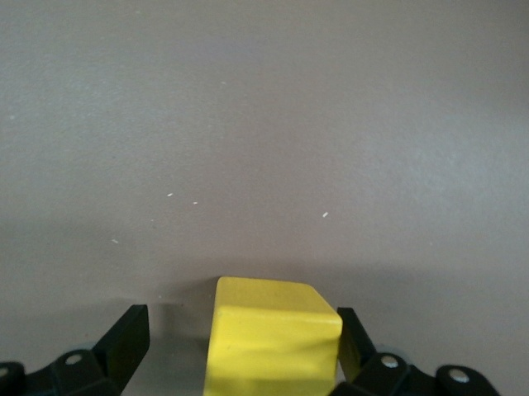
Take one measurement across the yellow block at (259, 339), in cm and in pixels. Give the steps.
Physical size ~ 4.7 cm
Opposite edges: (211, 334), (337, 348)
Size in the image = sqrt((337 - 211)**2 + (348 - 334)**2) = 127 px
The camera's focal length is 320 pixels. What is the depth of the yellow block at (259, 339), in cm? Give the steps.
Depth = focal length * physical size / size in the image = 320 * 4.7 / 127 = 11.8 cm
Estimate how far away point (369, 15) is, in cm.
17.0
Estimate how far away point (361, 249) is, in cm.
17.0
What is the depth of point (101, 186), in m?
0.155
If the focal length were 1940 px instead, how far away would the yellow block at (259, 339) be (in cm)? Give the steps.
Depth = focal length * physical size / size in the image = 1940 * 4.7 / 127 = 71.8 cm
